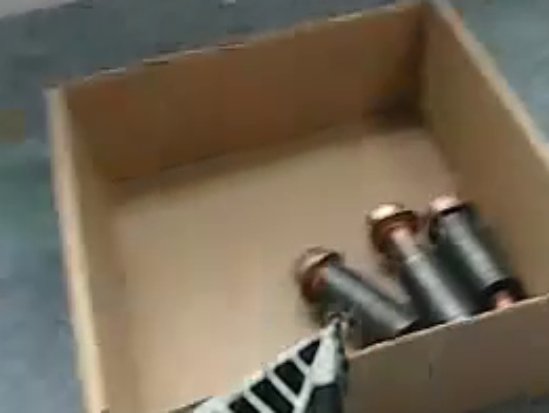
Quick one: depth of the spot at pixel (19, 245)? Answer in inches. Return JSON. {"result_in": 14.6}
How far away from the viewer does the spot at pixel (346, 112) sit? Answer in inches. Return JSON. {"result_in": 15.2}
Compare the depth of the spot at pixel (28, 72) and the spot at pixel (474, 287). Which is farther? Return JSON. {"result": "spot at pixel (28, 72)"}
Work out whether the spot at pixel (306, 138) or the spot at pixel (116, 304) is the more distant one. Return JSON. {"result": "spot at pixel (306, 138)"}
